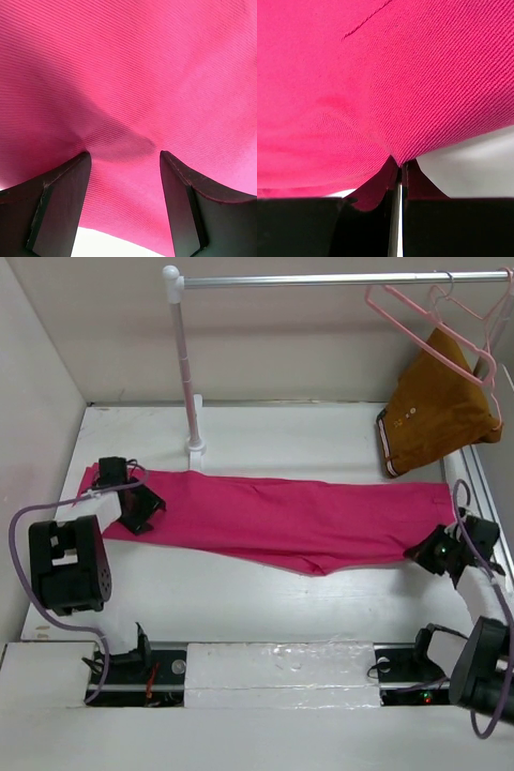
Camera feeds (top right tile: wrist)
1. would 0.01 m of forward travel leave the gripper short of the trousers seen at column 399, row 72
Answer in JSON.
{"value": true}
